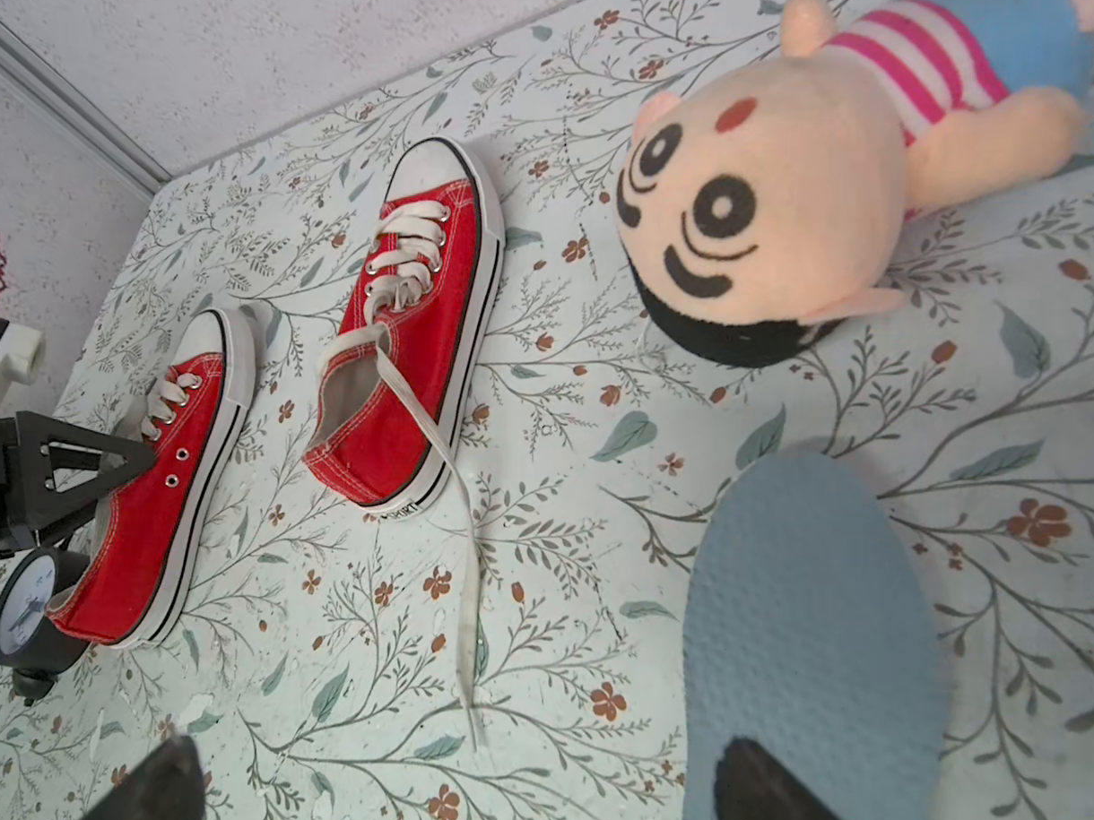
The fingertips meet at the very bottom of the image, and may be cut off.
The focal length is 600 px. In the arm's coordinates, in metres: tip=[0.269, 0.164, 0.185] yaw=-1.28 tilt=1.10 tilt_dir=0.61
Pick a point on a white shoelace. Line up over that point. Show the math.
White shoelace: pixel (411, 223)
Going straight down, the gripper lands at: (715, 806)
Gap right in the image ≈ -0.109 m
Gap up in the image ≈ 0.295 m
Image right, in the arm's axes = (cos(yaw), sin(yaw)) = (cos(-1.28), sin(-1.28)) = (0.287, -0.958)
Image up, in the arm's axes = (-sin(yaw), cos(yaw)) = (0.958, 0.287)
Move = gap right · image right + gap up · image up = -0.109 · (0.287, -0.958) + 0.295 · (0.958, 0.287) = (0.251, 0.189) m
Target = tip + move = (0.269, 0.164) + (0.251, 0.189) = (0.520, 0.353) m
Distance to move = √(0.251² + 0.189²) = 0.314 m
Lined up before moving (within 0.02 m)? 0.314 ≥ 0.02, so no
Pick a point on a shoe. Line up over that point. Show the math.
Shoe: pixel (118, 608)
Going straight down, the gripper lands at: (715, 806)
Gap right in the image ≈ -0.341 m
Gap up in the image ≈ 0.105 m
Image right, in the arm's axes = (cos(yaw), sin(yaw)) = (cos(-1.28), sin(-1.28)) = (0.287, -0.958)
Image up, in the arm's axes = (-sin(yaw), cos(yaw)) = (0.958, 0.287)
Move = gap right · image right + gap up · image up = -0.341 · (0.287, -0.958) + 0.105 · (0.958, 0.287) = (0.003, 0.357) m
Target = tip + move = (0.269, 0.164) + (0.003, 0.357) = (0.272, 0.521) m
Distance to move = √(0.003² + 0.357²) = 0.357 m
Lined up before moving (within 0.02 m)? 0.357 ≥ 0.02, so no
